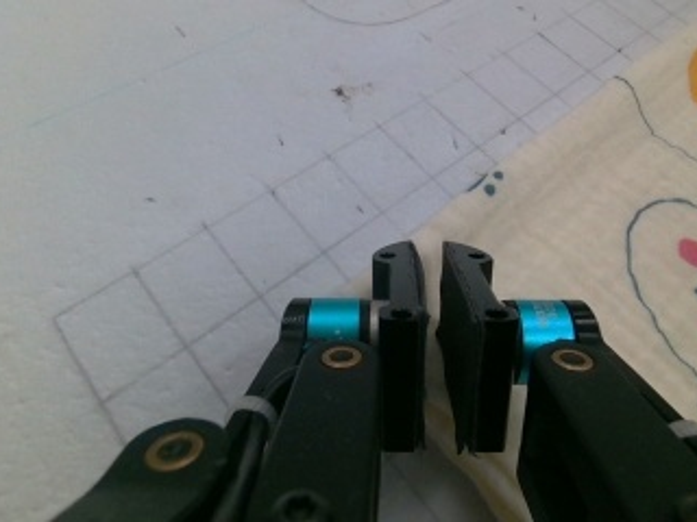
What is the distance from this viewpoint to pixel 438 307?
0.097m

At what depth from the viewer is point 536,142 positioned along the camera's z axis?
0.134 m

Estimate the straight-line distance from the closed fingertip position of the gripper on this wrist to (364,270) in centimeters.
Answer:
1.7

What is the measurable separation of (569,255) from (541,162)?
2.9cm

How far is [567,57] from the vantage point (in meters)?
0.169

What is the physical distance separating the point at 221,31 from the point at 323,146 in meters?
0.060

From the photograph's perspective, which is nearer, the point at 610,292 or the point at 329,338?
the point at 329,338

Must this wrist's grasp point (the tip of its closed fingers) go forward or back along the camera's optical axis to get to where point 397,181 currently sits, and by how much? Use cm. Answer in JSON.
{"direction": "forward", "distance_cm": 2.3}

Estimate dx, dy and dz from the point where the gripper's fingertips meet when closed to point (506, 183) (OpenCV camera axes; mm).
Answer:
(23, -26, 8)

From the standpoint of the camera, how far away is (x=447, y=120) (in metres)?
0.147

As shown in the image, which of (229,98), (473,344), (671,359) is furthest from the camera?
(229,98)

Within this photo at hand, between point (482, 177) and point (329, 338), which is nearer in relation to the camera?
point (329, 338)

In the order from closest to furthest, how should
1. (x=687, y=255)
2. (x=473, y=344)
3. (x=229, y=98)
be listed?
(x=473, y=344) → (x=687, y=255) → (x=229, y=98)

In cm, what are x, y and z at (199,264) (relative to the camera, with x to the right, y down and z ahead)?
(-3.7, 0.1, 11.9)

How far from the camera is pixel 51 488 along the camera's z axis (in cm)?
9.4

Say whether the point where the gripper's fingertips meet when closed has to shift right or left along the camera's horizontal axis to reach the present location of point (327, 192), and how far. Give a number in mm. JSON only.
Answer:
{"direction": "left", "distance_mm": 24}

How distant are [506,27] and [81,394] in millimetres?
178

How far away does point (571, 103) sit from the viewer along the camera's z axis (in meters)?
0.157

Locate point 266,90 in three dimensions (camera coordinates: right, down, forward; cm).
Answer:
(-2.5, -5.3, 14.8)

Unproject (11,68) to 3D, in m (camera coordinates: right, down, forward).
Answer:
(-0.100, -0.057, 0.146)

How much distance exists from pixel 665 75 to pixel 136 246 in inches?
7.00

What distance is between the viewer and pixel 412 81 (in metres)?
0.154

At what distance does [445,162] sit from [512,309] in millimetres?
74

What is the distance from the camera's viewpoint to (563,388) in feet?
0.203

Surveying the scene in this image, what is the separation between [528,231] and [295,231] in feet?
0.194

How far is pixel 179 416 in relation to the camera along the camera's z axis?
3.99 inches
